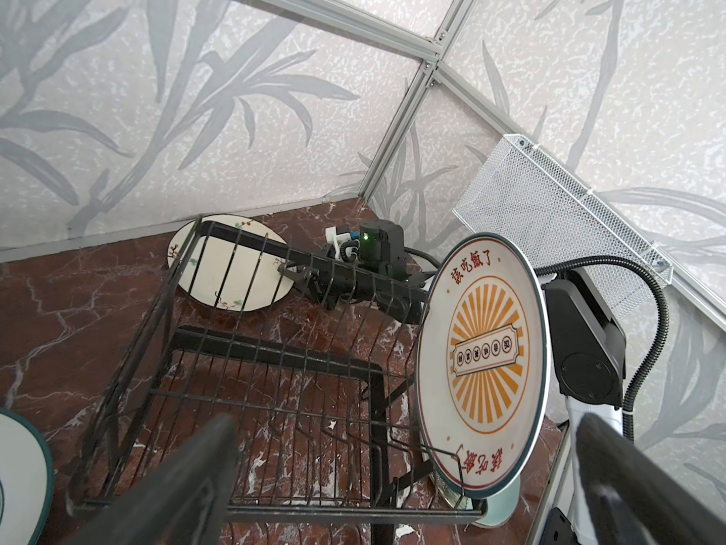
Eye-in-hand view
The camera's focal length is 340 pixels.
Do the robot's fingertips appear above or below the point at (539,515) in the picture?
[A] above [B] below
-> A
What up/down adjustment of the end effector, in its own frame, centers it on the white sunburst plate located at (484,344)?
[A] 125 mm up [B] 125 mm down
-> B
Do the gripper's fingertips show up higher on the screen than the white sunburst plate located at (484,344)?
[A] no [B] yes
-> A
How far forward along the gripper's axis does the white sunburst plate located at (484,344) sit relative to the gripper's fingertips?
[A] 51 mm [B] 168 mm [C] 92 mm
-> B
